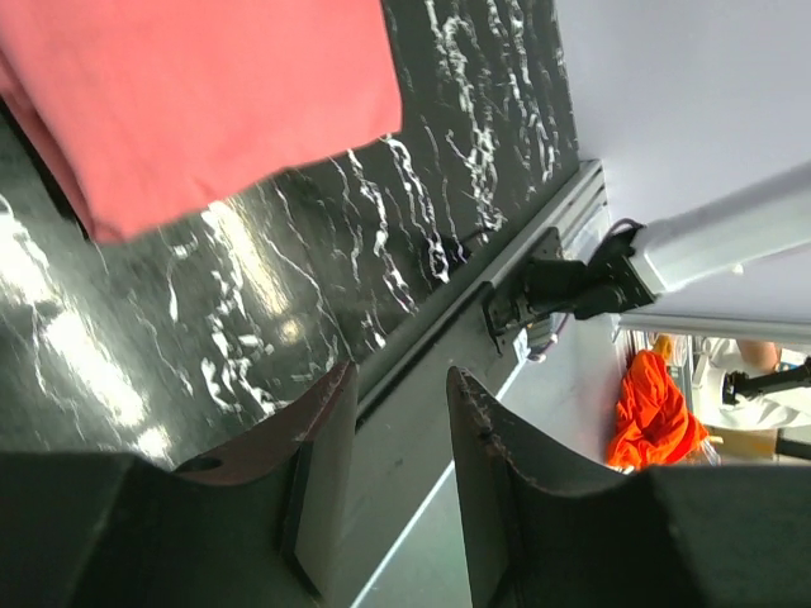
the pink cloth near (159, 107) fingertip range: 19.4 cm
